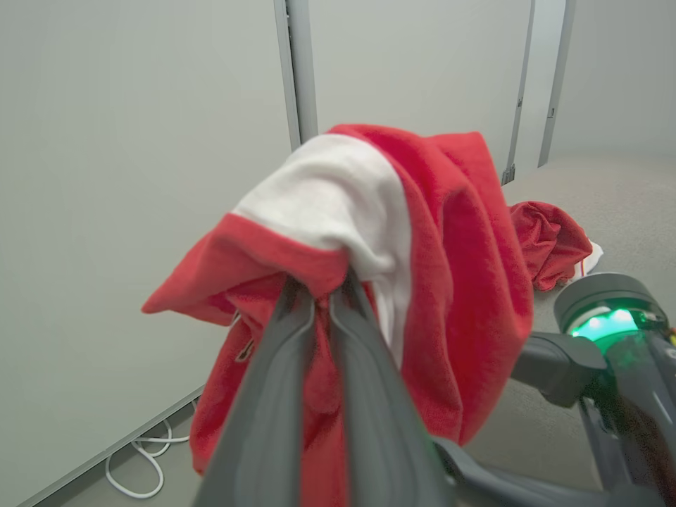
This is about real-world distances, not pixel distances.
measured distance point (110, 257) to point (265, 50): 17.6 in
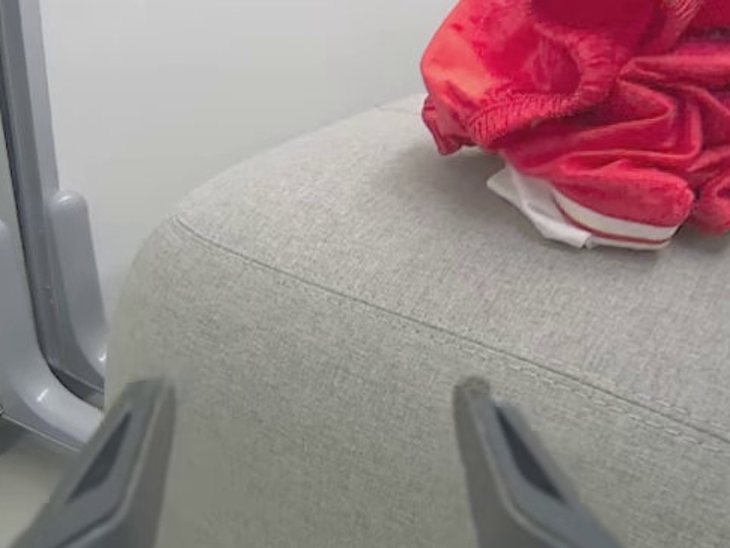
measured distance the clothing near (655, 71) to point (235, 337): 8.4 in
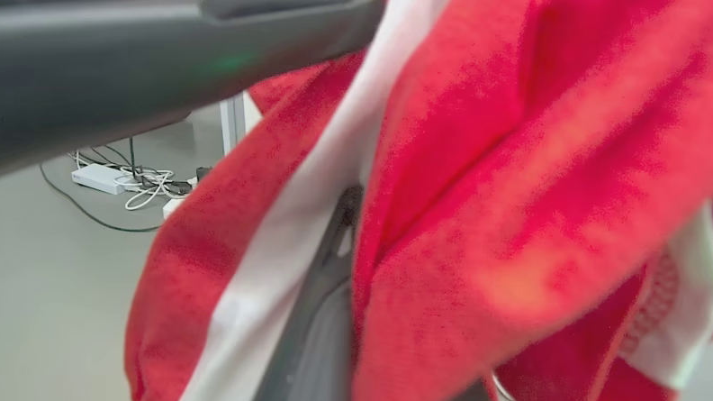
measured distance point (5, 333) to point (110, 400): 12.8 in
